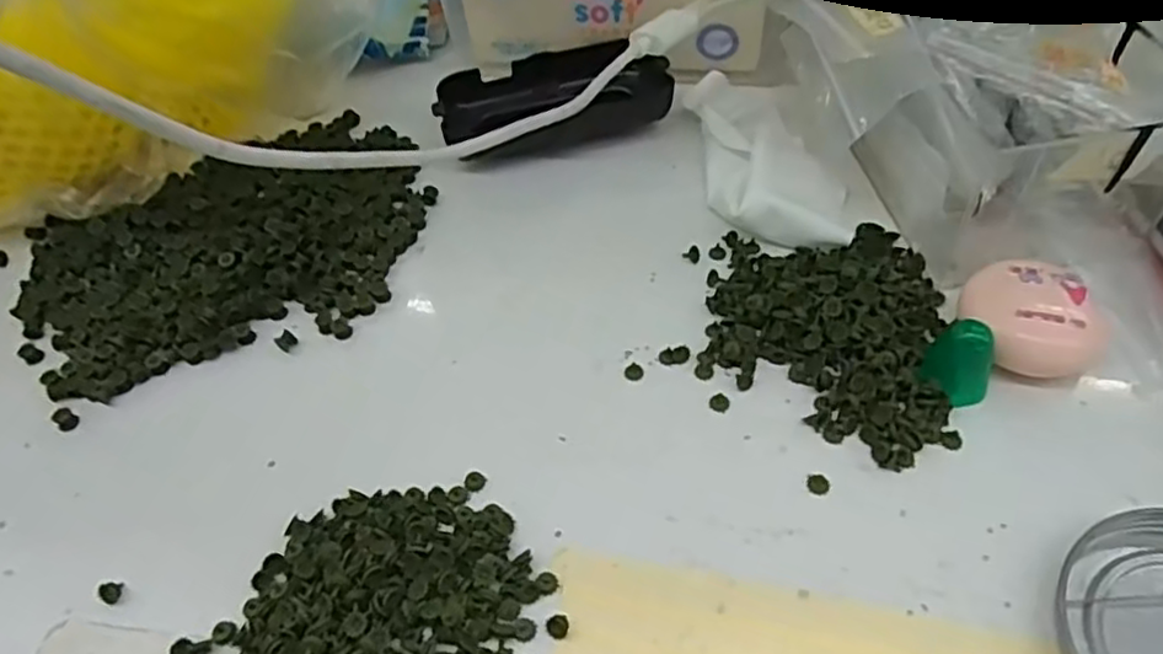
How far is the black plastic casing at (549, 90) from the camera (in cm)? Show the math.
Opposite edges: (440, 126), (671, 75)
True span ≈ 11.7 cm
Apparent span = sqrt((671 - 440)^2 + (126 - 75)^2) = 237 px
Focal length ≈ 800 px
Distance from the camera = focal length * true span / apparent span = 800 * 11.7 / 237 = 39.5 cm
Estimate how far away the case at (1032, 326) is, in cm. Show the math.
Opposite edges: (956, 317), (1102, 317)
True span ≈ 5.3 cm
Apparent span = 1102 - 956 = 146 px
Distance from the camera = focal length * true span / apparent span = 800 * 5.3 / 146 = 29.0 cm
